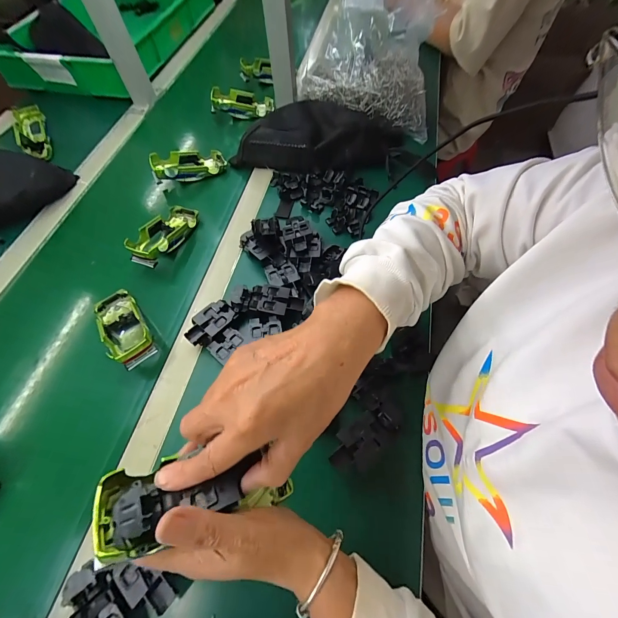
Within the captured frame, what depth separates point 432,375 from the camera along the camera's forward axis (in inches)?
13.00

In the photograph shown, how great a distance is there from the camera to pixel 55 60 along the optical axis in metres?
0.71

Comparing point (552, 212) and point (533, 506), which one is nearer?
point (533, 506)

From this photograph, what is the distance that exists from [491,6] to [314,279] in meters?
0.76

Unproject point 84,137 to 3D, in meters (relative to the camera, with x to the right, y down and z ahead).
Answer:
(-0.645, -0.493, 0.891)

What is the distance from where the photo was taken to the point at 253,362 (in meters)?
0.21

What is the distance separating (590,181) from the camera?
0.693 ft

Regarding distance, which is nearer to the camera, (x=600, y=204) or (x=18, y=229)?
(x=600, y=204)

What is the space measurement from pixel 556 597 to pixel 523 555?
2.2 cm

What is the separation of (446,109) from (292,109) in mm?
533

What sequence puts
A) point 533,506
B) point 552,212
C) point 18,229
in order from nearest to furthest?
point 533,506, point 552,212, point 18,229

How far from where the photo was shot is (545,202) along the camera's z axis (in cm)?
23.2

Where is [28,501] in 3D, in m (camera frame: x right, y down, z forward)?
(-0.339, 0.232, 0.374)

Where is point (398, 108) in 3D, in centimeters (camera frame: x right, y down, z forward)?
(17.1, -38.2, 59.0)

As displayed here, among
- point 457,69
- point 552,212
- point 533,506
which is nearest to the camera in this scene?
point 533,506

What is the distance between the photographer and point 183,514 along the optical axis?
185 millimetres

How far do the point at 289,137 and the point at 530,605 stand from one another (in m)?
0.64

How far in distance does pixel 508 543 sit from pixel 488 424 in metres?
0.07

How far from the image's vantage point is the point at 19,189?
512 mm

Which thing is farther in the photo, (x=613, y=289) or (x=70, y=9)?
(x=70, y=9)

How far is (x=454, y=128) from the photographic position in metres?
0.94

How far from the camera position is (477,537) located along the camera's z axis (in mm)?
224

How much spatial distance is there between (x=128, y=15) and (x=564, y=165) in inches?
56.36
